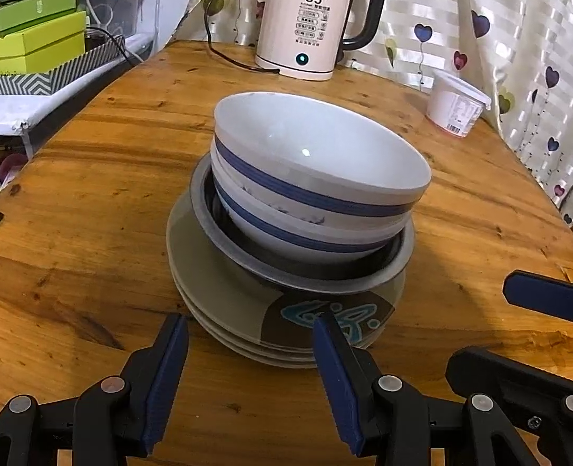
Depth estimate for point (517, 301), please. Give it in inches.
5.6 in

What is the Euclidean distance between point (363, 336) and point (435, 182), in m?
0.269 m

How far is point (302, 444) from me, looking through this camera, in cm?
14.2 cm

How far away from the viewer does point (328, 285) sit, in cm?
13.7 cm

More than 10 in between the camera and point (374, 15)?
yes

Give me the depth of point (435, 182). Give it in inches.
14.1 in

